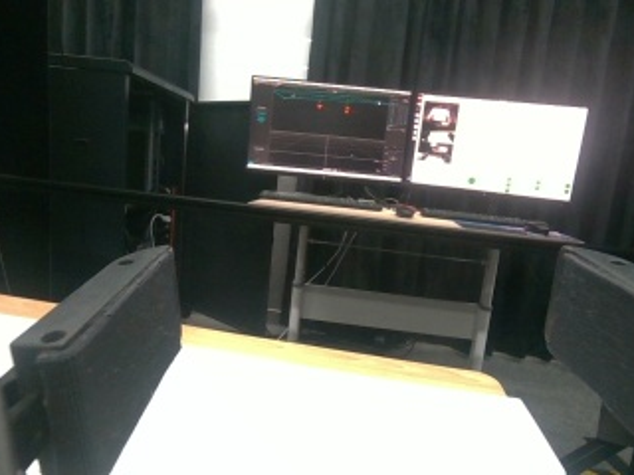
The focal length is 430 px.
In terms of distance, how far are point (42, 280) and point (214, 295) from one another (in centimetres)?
82.8

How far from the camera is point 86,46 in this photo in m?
2.280

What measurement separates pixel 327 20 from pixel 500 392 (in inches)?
82.18

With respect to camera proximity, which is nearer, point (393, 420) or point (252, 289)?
point (393, 420)

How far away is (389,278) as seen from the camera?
215.1 cm

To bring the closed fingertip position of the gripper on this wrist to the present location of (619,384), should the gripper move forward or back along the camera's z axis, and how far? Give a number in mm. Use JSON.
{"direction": "back", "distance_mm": 37}

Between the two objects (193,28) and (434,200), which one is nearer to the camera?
(434,200)

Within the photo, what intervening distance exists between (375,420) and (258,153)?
1505 mm

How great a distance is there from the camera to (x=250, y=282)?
7.114 ft

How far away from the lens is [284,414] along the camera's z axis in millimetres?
343

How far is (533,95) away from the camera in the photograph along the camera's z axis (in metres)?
2.051

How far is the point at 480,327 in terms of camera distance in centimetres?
174.6

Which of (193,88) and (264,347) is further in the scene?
(193,88)

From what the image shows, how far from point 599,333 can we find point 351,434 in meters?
0.282

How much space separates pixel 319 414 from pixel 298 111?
1.507 metres

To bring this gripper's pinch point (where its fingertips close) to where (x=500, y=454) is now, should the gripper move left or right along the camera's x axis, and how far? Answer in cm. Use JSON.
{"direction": "right", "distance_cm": 13.0}

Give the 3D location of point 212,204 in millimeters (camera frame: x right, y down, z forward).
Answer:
(-286, -90, 1183)

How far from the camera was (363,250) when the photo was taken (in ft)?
7.027

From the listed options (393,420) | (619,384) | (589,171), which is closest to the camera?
(619,384)

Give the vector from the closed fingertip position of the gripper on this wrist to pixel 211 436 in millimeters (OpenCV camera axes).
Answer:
(-83, 134, 191)

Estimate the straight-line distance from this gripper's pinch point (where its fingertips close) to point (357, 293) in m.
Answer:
1.796

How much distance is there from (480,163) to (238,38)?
1.422 meters

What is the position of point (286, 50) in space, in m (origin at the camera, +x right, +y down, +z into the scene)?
(-0.159, -0.969, 2.221)

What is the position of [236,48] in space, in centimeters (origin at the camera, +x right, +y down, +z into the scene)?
(-42.3, -99.8, 226.0)

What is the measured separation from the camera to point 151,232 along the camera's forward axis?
2.026m

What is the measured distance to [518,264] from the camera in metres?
2.115

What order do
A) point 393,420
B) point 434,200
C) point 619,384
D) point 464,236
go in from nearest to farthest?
1. point 619,384
2. point 393,420
3. point 464,236
4. point 434,200
